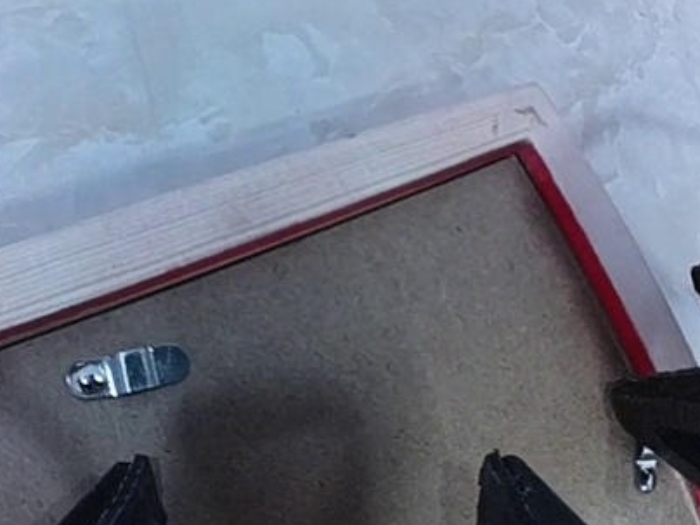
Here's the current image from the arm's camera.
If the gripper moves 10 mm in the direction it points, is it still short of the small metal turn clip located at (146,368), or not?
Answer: yes
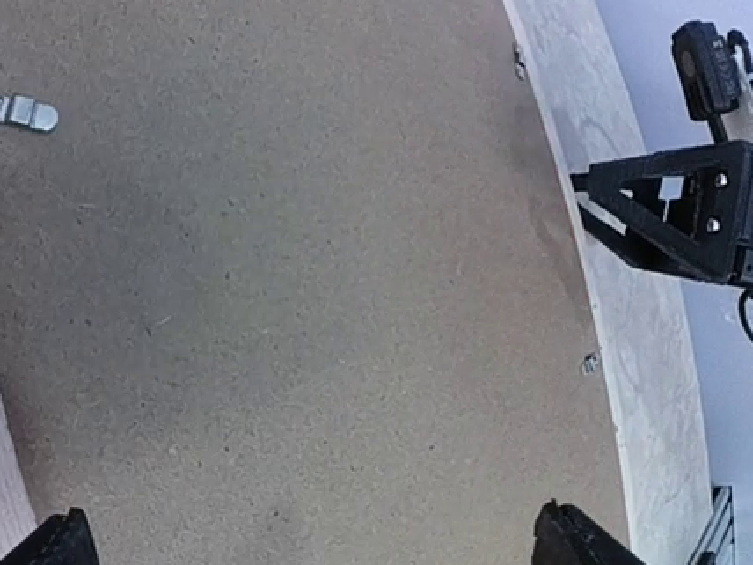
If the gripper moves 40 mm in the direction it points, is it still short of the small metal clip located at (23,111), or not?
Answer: yes
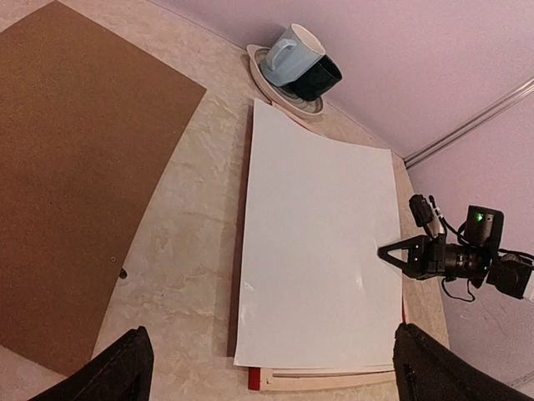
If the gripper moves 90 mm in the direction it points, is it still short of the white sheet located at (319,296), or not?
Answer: yes
